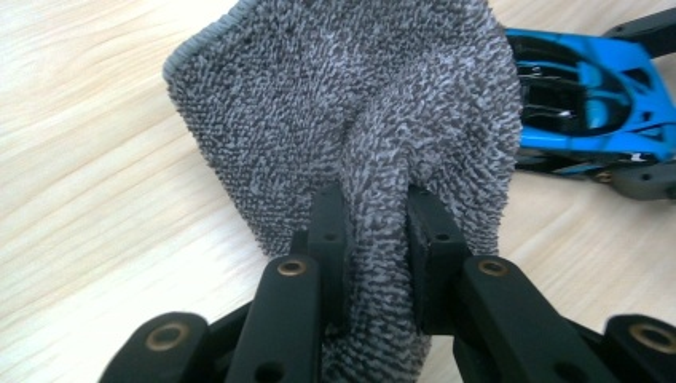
(1) Under 200mm from the camera, the grey cloth at (351, 120)? Write 1 for yes and 0 for no.
Solution: 1
(2) Please compare pixel (346, 363) and pixel (23, 248) and say which is nearer to the camera.
Solution: Pixel (346, 363).
(3) How much more distant than pixel (235, 64) is pixel (581, 112)?
Solution: Roughly 52mm.
